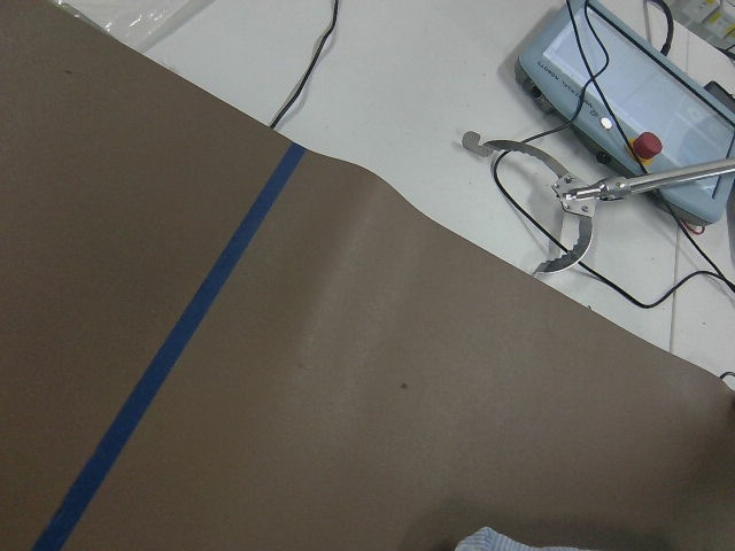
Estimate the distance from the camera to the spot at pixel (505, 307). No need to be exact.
353 mm.
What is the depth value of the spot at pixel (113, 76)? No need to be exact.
320 mm.
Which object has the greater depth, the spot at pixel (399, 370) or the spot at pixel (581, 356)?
The spot at pixel (581, 356).
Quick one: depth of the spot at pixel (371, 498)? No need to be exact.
271 mm.
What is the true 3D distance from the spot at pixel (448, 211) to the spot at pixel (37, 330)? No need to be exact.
364 mm.
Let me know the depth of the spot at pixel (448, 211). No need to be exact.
514 mm.
